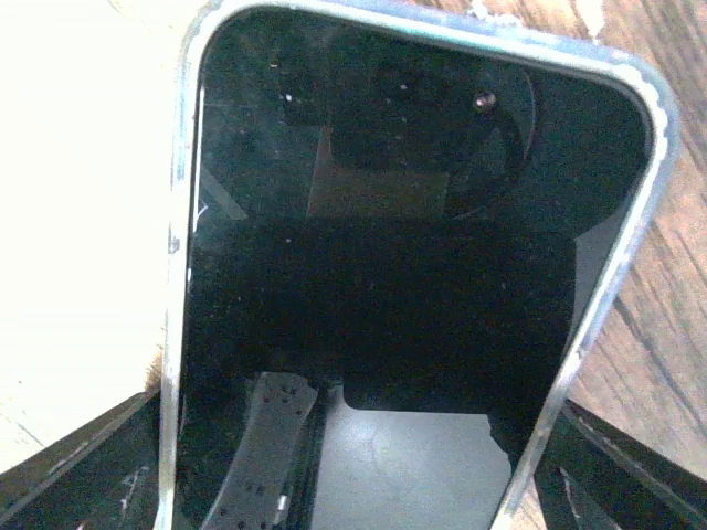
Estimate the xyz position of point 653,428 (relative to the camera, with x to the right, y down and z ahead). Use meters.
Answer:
(0.067, 0.037, 0.095)

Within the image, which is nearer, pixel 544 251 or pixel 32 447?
pixel 544 251

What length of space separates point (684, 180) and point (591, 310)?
0.028 meters

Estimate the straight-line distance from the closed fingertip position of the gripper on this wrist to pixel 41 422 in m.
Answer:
0.072

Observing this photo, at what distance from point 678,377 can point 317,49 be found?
3.82 inches

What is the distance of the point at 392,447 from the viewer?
0.090 m

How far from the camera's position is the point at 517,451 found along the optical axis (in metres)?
0.089

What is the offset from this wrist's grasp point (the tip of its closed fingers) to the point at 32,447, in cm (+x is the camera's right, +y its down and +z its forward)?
(-7.6, 0.8, 0.5)

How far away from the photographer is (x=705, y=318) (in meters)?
0.086

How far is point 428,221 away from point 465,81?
23 mm

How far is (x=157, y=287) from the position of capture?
0.085 m

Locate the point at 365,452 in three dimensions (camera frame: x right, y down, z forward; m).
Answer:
(0.003, 0.039, 0.090)

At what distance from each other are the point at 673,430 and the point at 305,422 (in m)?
0.082

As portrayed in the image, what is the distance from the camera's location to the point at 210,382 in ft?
0.272

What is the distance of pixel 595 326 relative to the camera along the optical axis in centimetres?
8.4

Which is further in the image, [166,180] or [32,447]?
[32,447]

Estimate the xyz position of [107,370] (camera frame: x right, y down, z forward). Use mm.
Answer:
(-53, 23, 92)

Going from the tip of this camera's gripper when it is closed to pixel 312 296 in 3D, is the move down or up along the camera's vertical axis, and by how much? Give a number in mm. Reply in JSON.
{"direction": "up", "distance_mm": 29}

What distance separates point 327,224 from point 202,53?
34 millimetres

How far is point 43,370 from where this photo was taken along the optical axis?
92mm

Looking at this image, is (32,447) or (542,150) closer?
(542,150)

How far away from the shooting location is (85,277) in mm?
85

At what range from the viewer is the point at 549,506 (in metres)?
0.084

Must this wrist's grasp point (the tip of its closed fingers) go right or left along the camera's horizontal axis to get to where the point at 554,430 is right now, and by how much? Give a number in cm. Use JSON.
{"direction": "right", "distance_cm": 3.4}

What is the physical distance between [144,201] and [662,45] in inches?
3.63
